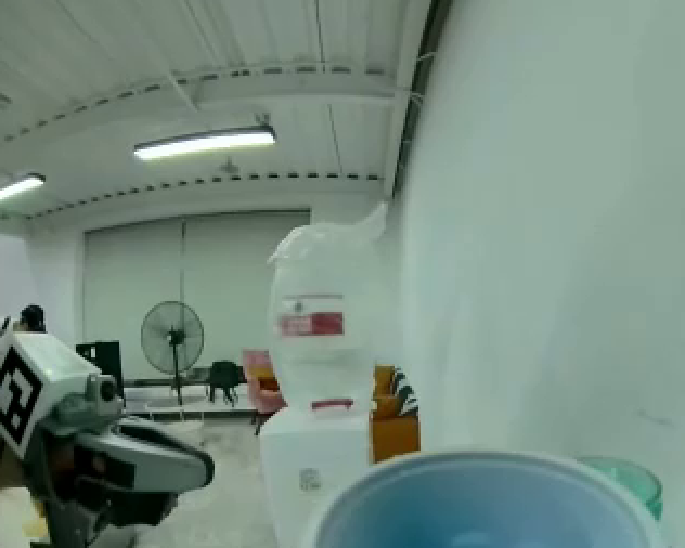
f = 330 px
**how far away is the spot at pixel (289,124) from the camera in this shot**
Maybe 332 cm.

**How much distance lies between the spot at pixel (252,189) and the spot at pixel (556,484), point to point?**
It comes to 490 cm.

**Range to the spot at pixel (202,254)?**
About 478 cm.

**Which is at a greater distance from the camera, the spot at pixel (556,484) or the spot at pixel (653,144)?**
The spot at pixel (653,144), by depth.

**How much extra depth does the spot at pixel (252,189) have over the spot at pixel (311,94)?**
Depth difference is 212 cm.

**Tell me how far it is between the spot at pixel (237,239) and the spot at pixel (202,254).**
53 cm

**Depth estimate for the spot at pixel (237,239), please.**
Roughly 474 cm.

